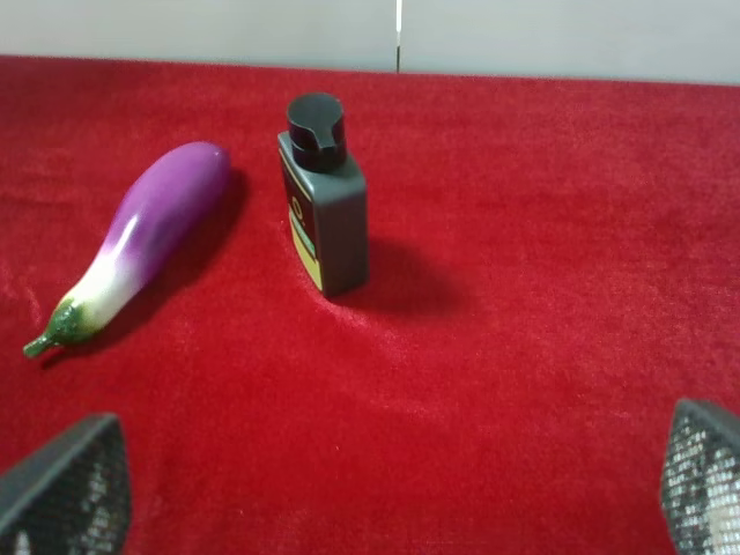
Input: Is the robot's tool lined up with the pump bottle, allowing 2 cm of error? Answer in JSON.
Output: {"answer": false}
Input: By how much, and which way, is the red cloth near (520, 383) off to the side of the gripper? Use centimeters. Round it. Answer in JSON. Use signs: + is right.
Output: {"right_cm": 9}
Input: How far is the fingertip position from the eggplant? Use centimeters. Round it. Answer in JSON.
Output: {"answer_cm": 36}
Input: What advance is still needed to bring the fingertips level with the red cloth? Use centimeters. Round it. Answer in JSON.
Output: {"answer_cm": 26}
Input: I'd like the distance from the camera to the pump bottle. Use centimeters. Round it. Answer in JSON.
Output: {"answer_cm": 39}
